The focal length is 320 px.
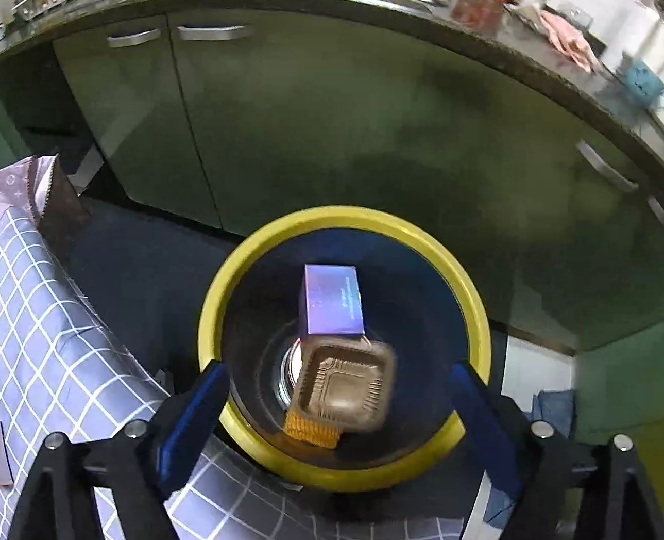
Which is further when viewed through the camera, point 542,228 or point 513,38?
point 542,228

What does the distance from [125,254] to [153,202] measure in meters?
0.219

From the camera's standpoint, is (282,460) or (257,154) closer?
(282,460)

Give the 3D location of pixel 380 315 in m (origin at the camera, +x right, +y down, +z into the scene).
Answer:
(0.053, 0.049, 0.336)

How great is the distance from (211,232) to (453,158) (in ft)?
2.650

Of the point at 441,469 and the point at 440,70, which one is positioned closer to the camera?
the point at 440,70

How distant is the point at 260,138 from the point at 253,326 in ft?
1.324

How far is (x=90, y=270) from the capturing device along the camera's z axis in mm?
901

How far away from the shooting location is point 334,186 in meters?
0.603

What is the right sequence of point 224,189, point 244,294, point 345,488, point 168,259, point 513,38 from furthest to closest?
point 168,259
point 224,189
point 513,38
point 244,294
point 345,488

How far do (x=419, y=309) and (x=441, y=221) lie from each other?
328 mm

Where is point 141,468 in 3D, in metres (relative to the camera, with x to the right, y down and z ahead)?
(-0.045, 0.046, 0.053)

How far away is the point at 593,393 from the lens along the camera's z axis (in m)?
0.754

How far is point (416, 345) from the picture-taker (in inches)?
12.17

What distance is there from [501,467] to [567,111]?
1.425 ft

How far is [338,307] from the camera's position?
304mm

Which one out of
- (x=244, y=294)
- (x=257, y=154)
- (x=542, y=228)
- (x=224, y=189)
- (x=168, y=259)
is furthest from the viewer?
(x=168, y=259)

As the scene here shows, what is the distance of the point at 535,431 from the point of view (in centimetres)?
6.4

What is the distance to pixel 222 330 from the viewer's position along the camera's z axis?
22.9 cm

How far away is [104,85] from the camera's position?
18.60 inches

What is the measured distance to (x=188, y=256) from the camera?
958 mm

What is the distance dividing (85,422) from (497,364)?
1.052m

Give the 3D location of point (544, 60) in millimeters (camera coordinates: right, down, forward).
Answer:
(270, -274, 271)
